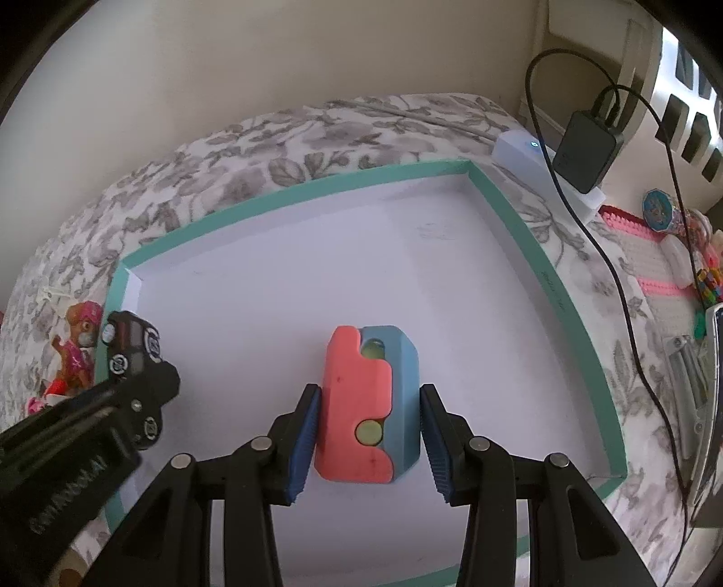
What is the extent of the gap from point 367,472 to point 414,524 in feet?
0.152

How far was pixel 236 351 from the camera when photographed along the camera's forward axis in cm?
14.7

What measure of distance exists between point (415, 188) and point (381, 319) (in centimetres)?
10.4

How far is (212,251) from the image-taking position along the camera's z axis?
181mm

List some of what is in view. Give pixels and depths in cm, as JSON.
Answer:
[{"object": "car", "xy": [130, 347], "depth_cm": 9.6}, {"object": "block", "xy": [367, 406], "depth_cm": 10.4}]

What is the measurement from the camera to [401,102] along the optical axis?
0.285 m

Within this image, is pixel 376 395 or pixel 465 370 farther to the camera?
pixel 465 370

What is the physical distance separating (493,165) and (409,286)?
0.543 feet

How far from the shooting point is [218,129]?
0.299m

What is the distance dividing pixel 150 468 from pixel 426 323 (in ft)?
0.638

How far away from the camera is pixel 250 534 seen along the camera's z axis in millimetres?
43

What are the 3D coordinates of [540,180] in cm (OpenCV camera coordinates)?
(15.3, -12.1, 18.7)

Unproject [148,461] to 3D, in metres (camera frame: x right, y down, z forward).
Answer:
(-0.137, 0.090, 0.118)

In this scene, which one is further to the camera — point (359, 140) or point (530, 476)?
point (359, 140)

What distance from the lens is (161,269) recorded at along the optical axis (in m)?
0.177

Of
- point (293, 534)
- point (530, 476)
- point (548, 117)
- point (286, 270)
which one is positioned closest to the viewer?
point (530, 476)

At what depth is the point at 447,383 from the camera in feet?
0.436

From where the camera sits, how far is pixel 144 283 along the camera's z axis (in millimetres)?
177
